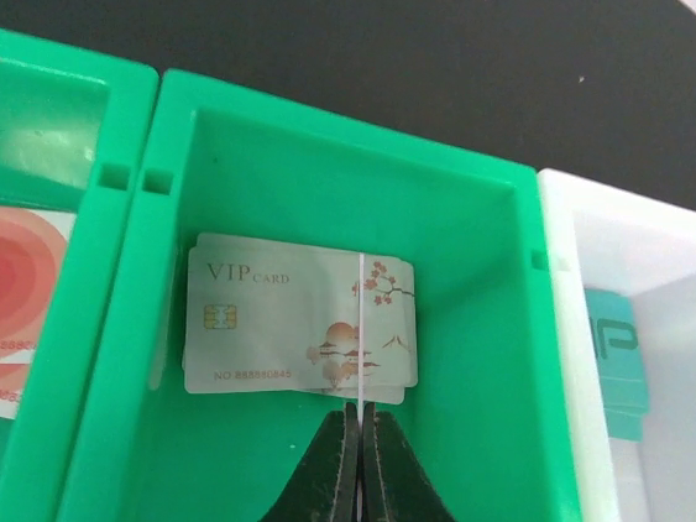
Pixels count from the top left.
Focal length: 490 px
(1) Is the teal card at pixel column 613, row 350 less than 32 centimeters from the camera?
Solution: Yes.
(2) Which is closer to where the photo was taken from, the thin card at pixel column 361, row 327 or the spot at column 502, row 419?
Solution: The spot at column 502, row 419.
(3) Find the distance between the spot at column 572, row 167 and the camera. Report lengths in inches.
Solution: 11.6 inches.
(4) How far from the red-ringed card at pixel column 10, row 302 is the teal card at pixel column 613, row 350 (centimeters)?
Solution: 24.4 centimeters.
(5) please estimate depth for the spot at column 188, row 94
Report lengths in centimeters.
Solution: 12.9 centimeters.
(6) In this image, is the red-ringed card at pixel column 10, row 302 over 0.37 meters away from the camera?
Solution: No.
